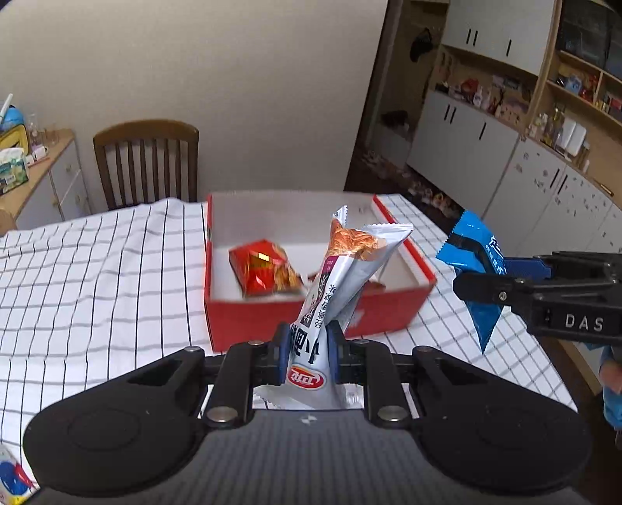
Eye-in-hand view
Question: So how far is the checked tablecloth located at (97, 272) from the point at (400, 23), in cm? Return JSON.
Answer: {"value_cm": 323.2}

Question: How far off is the red box located at (259, 320) from whoever took this picture, in cm? Return JSON.
Answer: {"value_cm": 30.0}

Question: Compute the depth of the point at (452, 202) in camera coordinates. Give it in cm. Return JSON.
Answer: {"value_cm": 228.2}

Question: does the point at (121, 197) exceed 180 cm in distance from the camera
Return JSON.
Answer: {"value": false}

